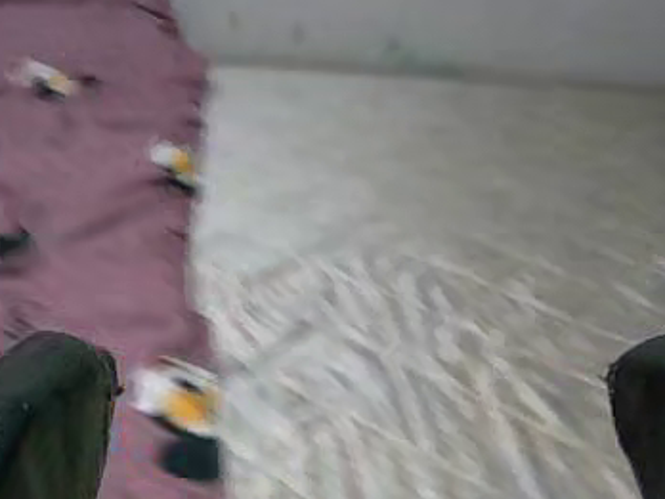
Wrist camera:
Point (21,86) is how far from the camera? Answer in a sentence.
The range from the camera to point (21,86) is 114.1 cm.
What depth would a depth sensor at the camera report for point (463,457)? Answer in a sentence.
The depth at point (463,457) is 62.3 cm.
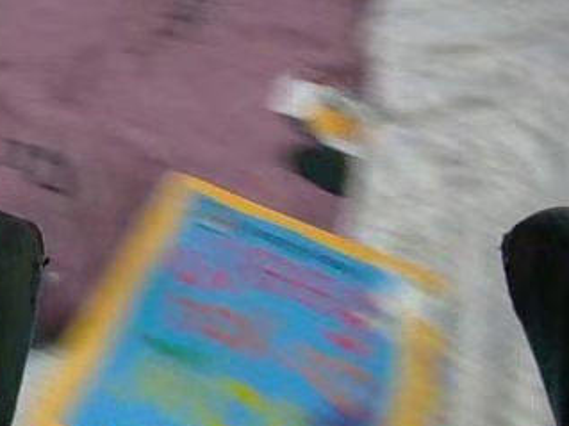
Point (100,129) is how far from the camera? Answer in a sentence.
The range from the camera to point (100,129) is 40.9 cm.
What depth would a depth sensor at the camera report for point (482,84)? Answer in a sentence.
The depth at point (482,84) is 69.0 cm.
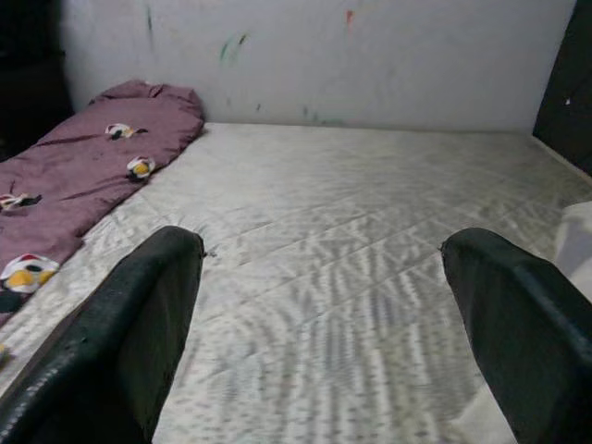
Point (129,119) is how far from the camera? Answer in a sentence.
The range from the camera to point (129,119) is 133.1 cm.
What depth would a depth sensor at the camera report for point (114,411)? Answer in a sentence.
The depth at point (114,411) is 5.9 cm.
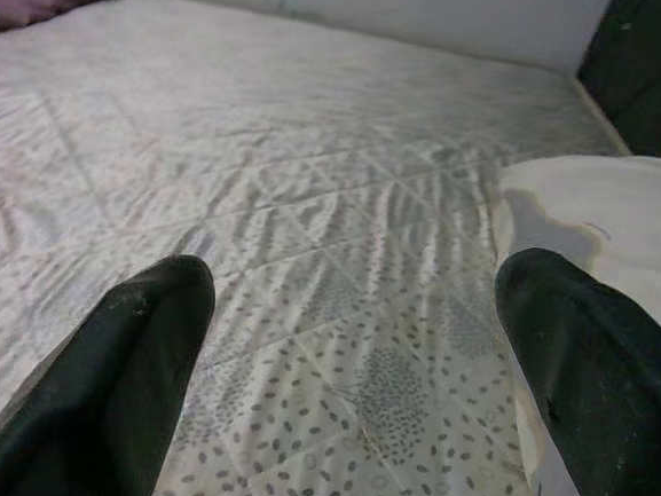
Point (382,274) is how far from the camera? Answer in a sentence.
The range from the camera to point (382,274) is 52.2 cm.
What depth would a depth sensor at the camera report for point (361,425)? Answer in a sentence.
The depth at point (361,425) is 37.6 cm.
